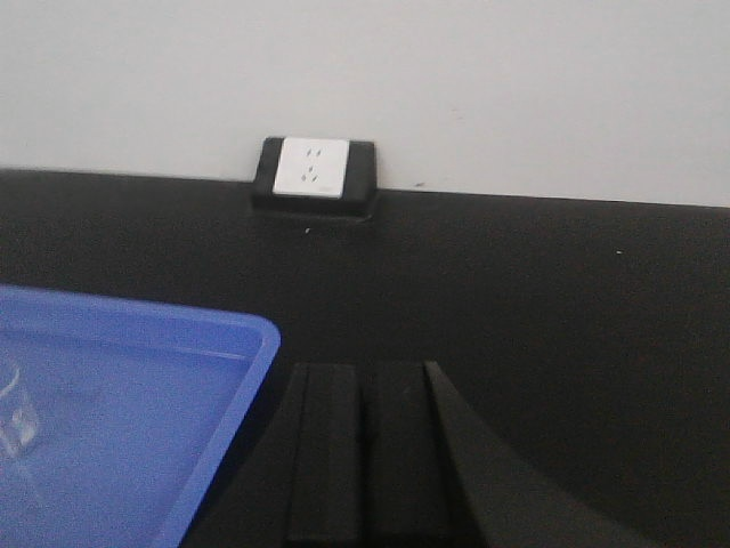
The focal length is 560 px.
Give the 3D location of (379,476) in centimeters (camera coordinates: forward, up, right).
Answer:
(8.5, -3.4, 0.2)

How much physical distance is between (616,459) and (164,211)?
563 mm

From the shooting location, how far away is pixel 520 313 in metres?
0.528

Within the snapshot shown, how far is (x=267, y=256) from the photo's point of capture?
61.3 cm

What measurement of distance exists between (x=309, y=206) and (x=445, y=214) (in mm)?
168

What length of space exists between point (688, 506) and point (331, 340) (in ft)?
0.931

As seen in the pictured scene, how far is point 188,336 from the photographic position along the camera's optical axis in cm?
47.6

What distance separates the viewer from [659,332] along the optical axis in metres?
0.503

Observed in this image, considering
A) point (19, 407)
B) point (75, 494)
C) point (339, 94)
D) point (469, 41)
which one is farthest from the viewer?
point (339, 94)

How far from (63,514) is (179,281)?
0.260 meters

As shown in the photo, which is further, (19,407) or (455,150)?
(455,150)

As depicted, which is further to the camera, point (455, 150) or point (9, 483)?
point (455, 150)

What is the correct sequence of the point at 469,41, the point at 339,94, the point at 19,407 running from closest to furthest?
the point at 19,407, the point at 469,41, the point at 339,94

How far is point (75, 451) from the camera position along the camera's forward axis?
38.9cm

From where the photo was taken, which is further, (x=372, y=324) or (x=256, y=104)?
(x=256, y=104)

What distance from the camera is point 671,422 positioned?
1.371 ft

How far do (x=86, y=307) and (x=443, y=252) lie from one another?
13.98 inches

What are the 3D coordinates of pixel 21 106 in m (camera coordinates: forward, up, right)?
(0.785, 0.205, -0.476)

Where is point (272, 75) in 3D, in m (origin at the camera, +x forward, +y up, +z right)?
(0.705, 0.223, -0.117)

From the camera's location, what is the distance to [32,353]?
474mm

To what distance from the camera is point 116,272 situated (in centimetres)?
58.7

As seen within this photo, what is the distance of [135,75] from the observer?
73.6cm

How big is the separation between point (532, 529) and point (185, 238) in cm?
62.7
